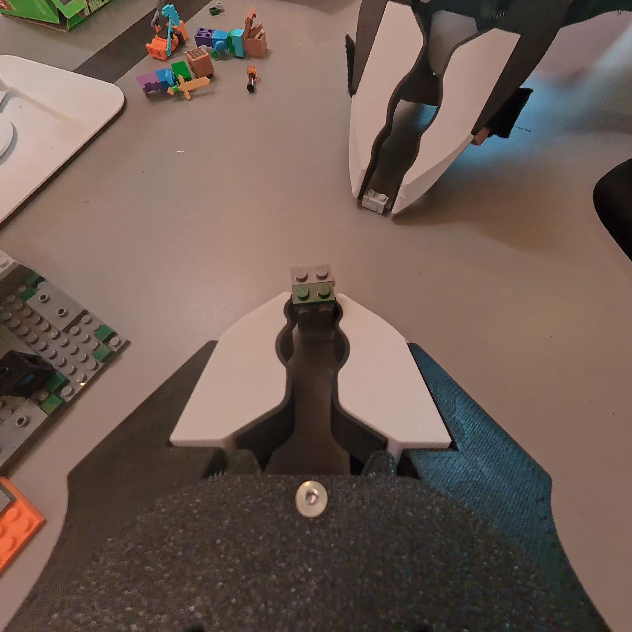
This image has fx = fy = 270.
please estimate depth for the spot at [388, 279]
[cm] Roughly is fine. It's 17 centimetres away.
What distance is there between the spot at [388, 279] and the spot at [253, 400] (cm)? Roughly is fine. 12 centimetres or so.
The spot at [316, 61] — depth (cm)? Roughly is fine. Close to 25 centimetres.
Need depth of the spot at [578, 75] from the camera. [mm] Roughly 242 millimetres from the viewpoint.
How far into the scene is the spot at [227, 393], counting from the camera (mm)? 74 millimetres, roughly.
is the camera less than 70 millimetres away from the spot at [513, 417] no
